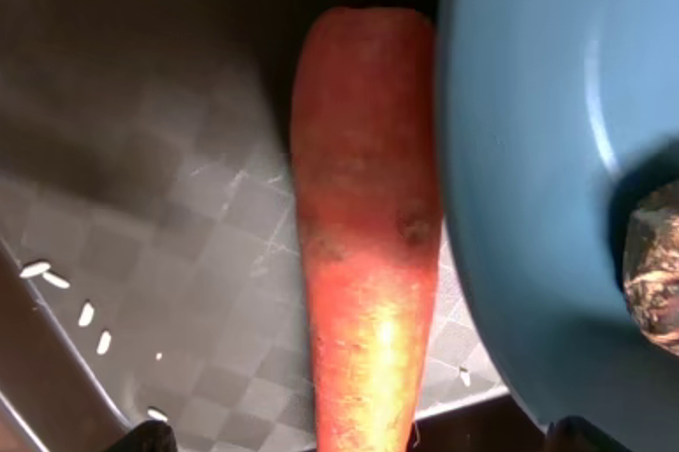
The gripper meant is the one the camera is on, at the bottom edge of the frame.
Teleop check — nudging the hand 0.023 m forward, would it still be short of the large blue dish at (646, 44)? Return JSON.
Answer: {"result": true}
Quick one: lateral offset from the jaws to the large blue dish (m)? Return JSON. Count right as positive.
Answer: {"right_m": 0.059}
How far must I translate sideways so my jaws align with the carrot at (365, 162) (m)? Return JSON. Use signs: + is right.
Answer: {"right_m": 0.001}
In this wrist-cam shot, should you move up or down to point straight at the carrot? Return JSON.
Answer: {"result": "up"}
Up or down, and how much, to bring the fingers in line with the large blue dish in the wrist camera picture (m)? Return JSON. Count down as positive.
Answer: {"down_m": -0.058}
